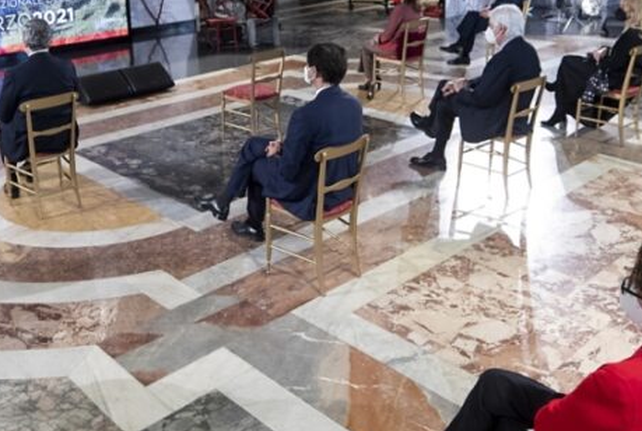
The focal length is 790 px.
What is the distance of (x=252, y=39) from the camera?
9.19 meters

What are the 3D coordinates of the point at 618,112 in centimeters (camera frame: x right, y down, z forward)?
(222, -79, 622)

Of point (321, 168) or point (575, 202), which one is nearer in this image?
point (321, 168)

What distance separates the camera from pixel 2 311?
3.73 meters

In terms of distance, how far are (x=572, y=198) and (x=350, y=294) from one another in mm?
1980

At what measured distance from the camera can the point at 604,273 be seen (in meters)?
4.24

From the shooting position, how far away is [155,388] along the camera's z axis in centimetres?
320

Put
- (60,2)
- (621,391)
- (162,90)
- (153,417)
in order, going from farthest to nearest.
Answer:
1. (60,2)
2. (162,90)
3. (153,417)
4. (621,391)

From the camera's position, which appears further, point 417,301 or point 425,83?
point 425,83

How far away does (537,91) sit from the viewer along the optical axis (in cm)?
515

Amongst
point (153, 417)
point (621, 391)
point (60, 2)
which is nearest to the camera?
point (621, 391)

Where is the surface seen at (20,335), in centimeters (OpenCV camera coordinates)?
(-137, 55, 354)

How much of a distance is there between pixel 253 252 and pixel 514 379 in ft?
7.45

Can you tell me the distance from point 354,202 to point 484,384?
1.78 metres

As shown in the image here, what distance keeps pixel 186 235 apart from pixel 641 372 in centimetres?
312

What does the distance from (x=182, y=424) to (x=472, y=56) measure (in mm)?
7176

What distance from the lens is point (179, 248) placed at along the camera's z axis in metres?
4.40

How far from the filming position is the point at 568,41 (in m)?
10.2

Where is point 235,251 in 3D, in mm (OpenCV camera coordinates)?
(-479, 194, 4383)

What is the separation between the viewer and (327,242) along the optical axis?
447 centimetres

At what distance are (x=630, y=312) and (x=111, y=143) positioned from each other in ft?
15.7

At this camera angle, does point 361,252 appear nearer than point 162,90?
Yes

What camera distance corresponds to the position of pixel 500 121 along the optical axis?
5.25m
